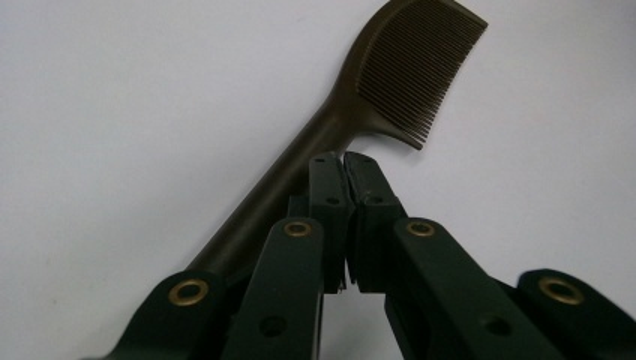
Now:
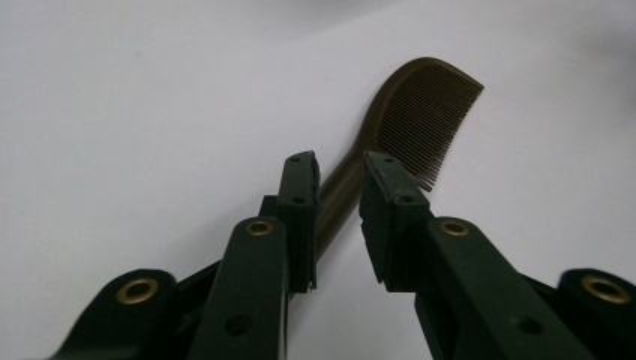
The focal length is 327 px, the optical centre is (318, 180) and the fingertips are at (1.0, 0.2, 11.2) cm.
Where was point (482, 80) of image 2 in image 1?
[486, 16]
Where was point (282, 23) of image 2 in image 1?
out of view
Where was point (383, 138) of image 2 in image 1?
[365, 87]
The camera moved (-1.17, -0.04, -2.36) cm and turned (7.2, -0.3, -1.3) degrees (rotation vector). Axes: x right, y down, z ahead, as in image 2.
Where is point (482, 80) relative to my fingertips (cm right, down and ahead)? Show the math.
In image 1: (486, 16)
Lens distortion: small
Without the rotation = (486, 16) rotated by (-7.2, 0.3, 1.3) degrees = (482, 68)
Disparity in y = 68 - 80 = -12 px
Pixels from centre = 68 - 180 = -112 px
Depth = (focal length × move down - pixels from centre × move ahead) / disparity = (327 × (-0.04) - (-112) × (-2.36)) / (-12) = (-13.08 - 264.32) / (-12) = -277.4 / (-12) = 23.1 cm
Right of the camera = (x - centre x) × depth / focal length = (482 - 318) × 23.1 / 327 = 11.6 cm
Down from the camera = (y - centre y) × depth / focal length = (80 - 180) × 23.1 / 327 = -7.1 cm
Offset = (right, down, depth) - fingertips = (11.6, -7.1, 23.1) - (1.0, 0.2, 11.2) = (10.6, -7.3, 11.9) cm
Between the fingers? no
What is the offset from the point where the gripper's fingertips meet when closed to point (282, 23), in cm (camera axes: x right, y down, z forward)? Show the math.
In image 1: out of view, so can't triangulate
Estimated depth ≈ 22.0 cm
Right of the camera = (x - centre x) × depth / focal length = (282 - 318) × 22.0 / 327 = -2.4 cm
Down from the camera = (y - centre y) × depth / focal length = (23 - 180) × 22.0 / 327 = -10.6 cm
Offset = (right, down, depth) - fingertips = (-2.4, -10.6, 22.0) - (1.0, 0.2, 11.2) = (-3.4, -10.8, 10.8) cm
Between the fingers? no
